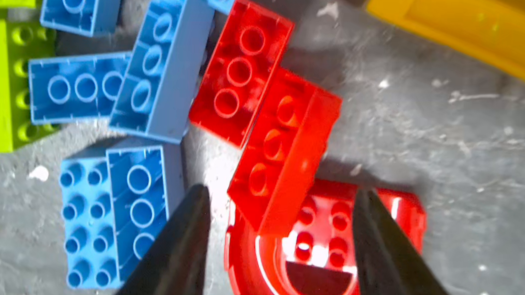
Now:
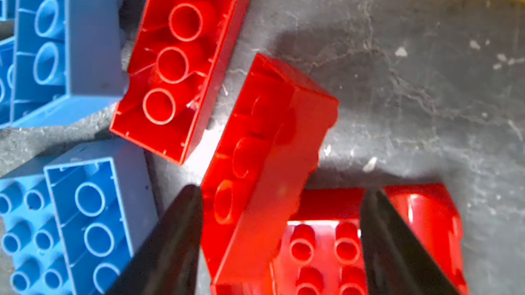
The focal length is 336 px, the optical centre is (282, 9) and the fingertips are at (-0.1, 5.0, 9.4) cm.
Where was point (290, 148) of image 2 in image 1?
[309, 135]
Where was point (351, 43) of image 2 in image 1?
[347, 75]
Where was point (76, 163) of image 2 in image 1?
[132, 149]
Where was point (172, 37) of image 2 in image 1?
[241, 51]
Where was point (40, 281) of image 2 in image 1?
[88, 246]
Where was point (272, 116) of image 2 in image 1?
[296, 115]
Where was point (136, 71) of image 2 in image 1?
[210, 76]
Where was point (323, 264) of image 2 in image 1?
[320, 231]
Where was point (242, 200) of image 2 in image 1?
[274, 176]
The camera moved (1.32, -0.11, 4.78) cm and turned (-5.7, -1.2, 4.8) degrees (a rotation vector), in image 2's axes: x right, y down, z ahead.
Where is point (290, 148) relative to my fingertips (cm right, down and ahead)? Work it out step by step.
Same point in image 1: (309, 135)
Lens distortion: small, but non-square pixels can throw off triangulation
Estimated depth ≈ 10.6 cm
Right of the camera ≈ 0.2 cm
Down from the camera ≈ 4.1 cm
Offset = (right, down, depth) − fingertips = (0.2, 4.1, 10.6) − (-0.1, 5.0, 9.4) = (0.3, -0.9, 1.2) cm
Between the fingers? maybe
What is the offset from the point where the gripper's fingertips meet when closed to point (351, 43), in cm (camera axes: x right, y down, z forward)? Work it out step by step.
Same point in image 1: (347, 75)
Lens distortion: small
Without the rotation = (347, 75) rotated by (5.7, 1.2, -4.8) degrees = (357, 35)
Parallax in y = 35 − 43 = -8 px, too small to triangulate
Estimated depth ≈ 13.4 cm
Right of the camera = (x − centre x) × depth ÷ focal length = (351 − 282) × 13.4 ÷ 336 = 2.8 cm
Down from the camera = (y − centre y) × depth ÷ focal length = (43 − 9) × 13.4 ÷ 336 = 1.4 cm
Offset = (right, down, depth) − fingertips = (2.8, 1.4, 13.4) − (-0.1, 5.0, 9.4) = (2.9, -3.6, 4.0) cm
Between the fingers? no
